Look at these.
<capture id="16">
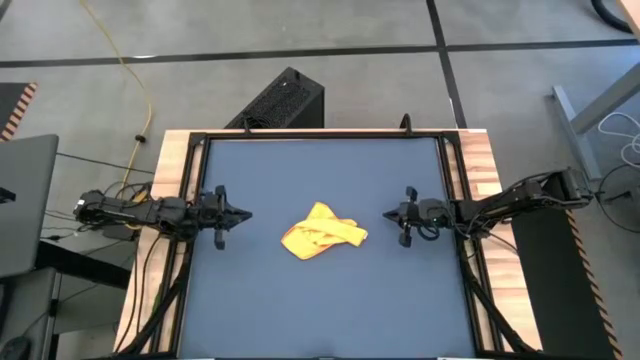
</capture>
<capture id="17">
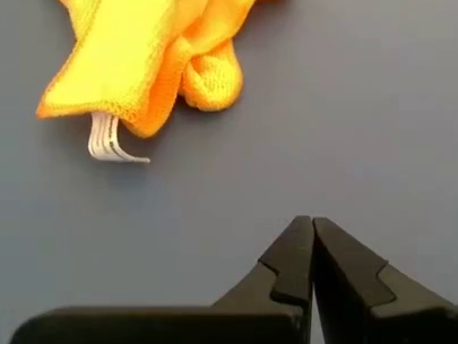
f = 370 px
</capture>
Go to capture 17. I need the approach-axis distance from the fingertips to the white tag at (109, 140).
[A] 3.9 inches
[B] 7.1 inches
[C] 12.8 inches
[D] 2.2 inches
[D]
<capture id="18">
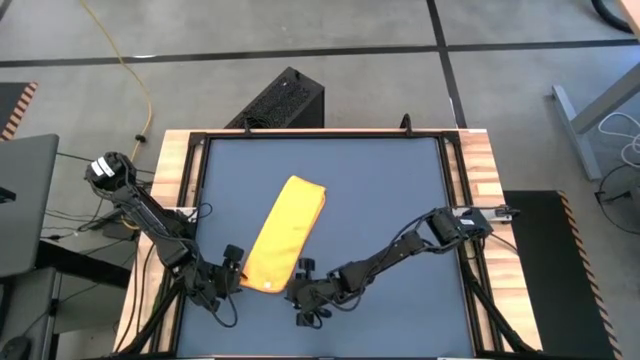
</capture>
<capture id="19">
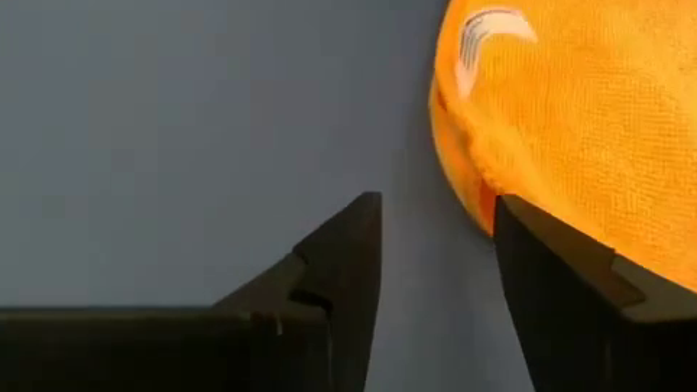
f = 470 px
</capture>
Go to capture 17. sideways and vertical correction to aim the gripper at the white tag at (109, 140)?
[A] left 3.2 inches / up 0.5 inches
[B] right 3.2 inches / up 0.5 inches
[A]
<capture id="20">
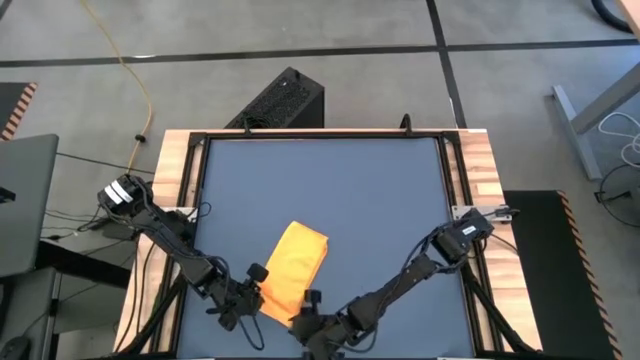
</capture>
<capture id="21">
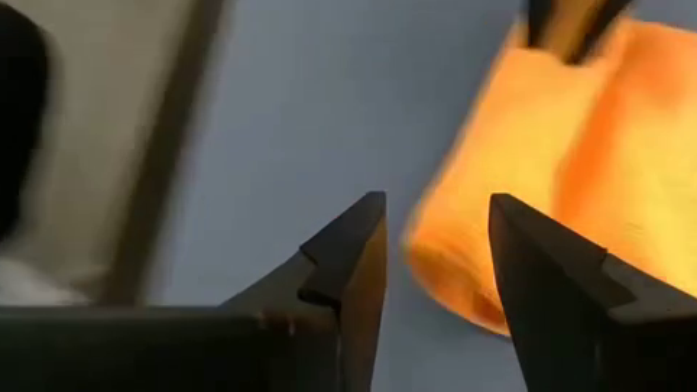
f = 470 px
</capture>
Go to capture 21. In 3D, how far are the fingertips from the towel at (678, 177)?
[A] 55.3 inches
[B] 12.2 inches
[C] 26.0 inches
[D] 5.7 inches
[D]
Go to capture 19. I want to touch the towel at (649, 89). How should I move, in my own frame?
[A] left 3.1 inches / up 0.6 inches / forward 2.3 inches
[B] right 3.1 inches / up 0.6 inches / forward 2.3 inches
[B]
